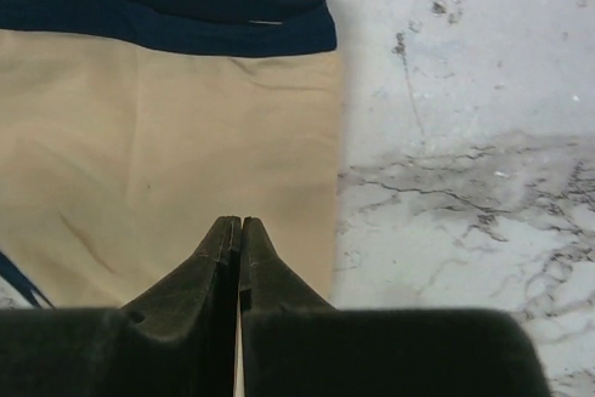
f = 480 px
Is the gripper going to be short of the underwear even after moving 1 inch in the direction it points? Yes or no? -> Yes.
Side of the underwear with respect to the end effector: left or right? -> left
